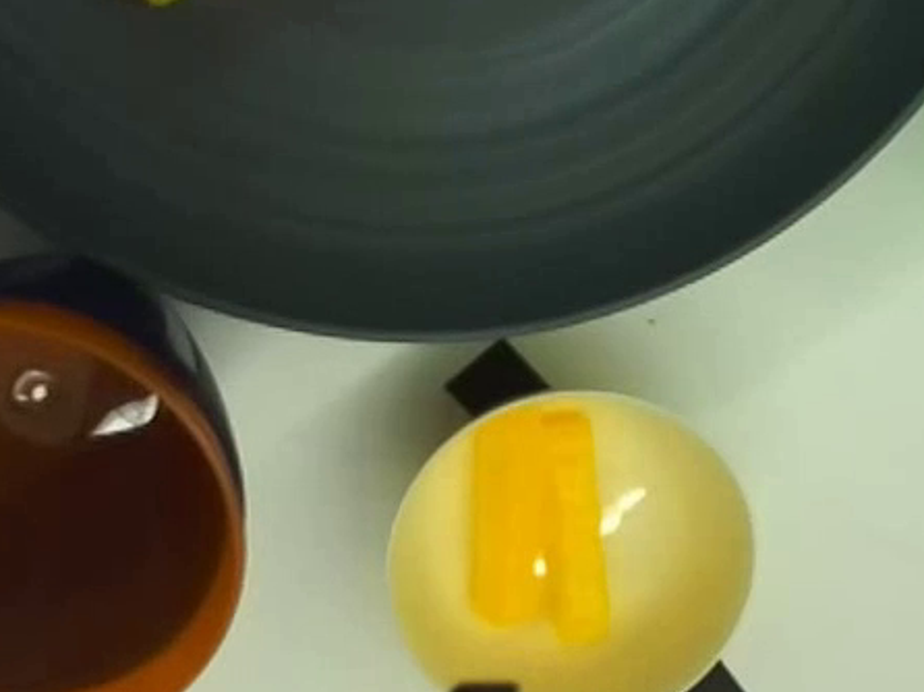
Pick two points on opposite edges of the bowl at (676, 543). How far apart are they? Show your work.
True size ≈ 8.1 cm
Opposite edges: (408, 486), (735, 629)
Apparent size = √((735 − 408)² + (629 − 486)²) = 357 px
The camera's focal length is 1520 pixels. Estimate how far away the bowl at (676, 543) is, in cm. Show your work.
Depth = focal length × true size ÷ apparent size = 1520 × 8.1 ÷ 357 = 34.5 cm
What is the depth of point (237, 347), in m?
0.334
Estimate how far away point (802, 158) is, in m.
0.315
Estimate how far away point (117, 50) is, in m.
0.297
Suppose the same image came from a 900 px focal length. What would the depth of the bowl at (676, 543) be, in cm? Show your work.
Depth = focal length × true size ÷ apparent size = 900 × 8.1 ÷ 357 = 20.4 cm
